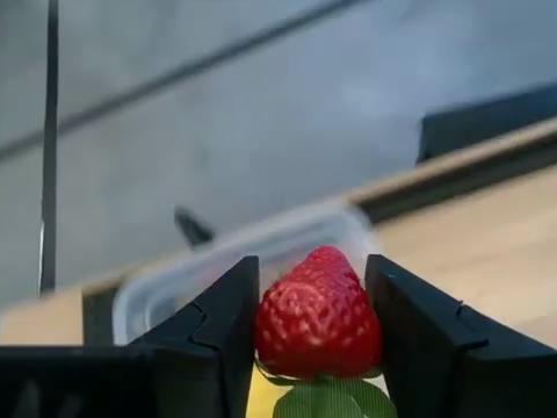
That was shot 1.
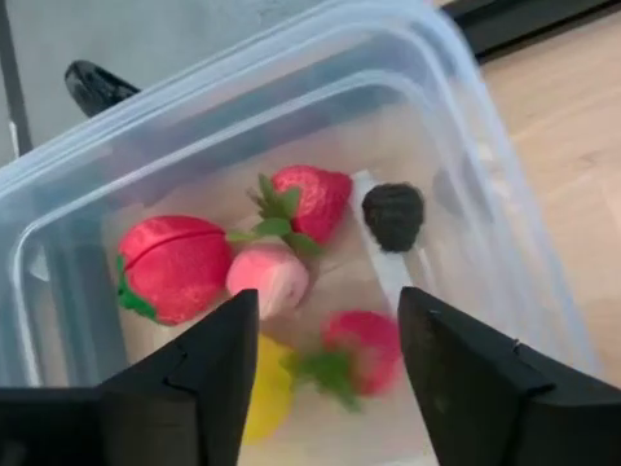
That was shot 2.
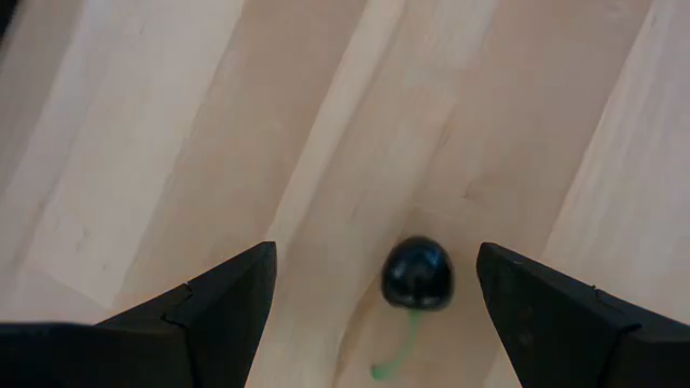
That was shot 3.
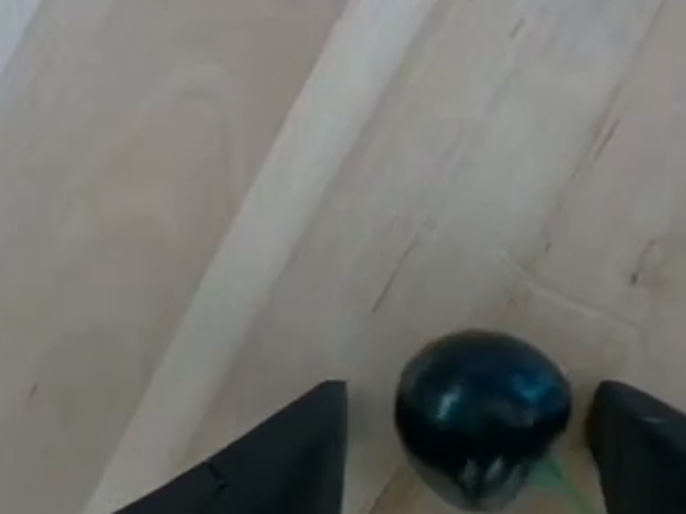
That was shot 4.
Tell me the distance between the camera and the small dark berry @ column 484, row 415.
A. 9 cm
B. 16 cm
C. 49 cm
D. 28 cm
A

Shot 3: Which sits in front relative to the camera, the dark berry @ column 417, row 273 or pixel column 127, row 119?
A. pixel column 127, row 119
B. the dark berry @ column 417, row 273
B

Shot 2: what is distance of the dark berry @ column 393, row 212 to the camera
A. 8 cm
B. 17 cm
B

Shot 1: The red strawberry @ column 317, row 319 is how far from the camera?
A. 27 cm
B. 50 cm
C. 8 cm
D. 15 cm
C

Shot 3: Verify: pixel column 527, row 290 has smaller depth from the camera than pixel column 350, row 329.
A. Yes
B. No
A

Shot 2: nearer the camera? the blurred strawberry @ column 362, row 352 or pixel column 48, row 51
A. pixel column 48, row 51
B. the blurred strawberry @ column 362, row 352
B

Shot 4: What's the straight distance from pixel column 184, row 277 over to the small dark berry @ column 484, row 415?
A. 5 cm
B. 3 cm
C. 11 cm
A

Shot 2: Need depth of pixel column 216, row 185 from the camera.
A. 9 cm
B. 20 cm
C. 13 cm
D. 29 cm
B

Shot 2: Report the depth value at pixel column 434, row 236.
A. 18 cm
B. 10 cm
A

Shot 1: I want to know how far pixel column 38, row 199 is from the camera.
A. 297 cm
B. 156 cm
B

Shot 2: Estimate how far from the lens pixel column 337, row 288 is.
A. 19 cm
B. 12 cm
A

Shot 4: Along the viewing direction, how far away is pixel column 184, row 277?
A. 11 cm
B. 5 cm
A

